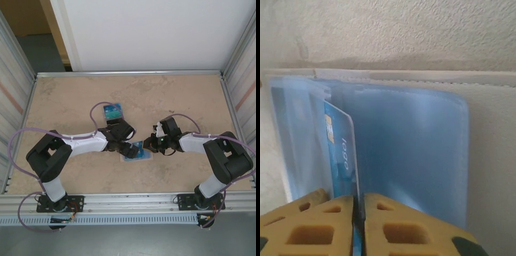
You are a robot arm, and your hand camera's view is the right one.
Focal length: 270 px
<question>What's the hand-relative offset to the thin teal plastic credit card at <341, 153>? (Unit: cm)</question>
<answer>0.8 cm left, 0.7 cm up and 2.2 cm forward</answer>
